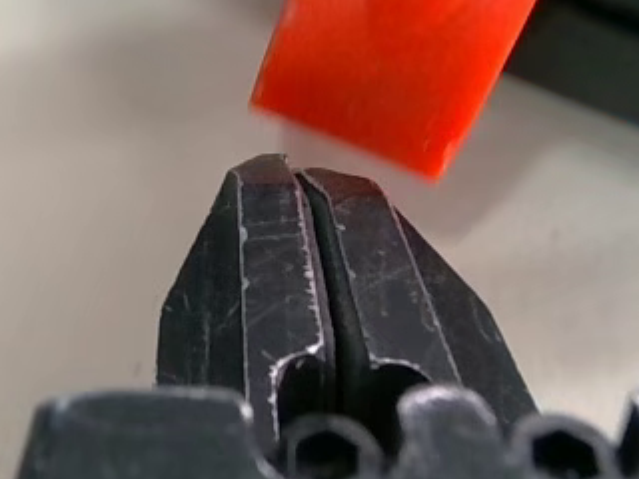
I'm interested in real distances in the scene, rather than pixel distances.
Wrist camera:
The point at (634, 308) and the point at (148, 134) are 7.4 cm apart.
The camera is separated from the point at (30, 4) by 11.8 cm.
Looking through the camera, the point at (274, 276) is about 6.9 cm away.
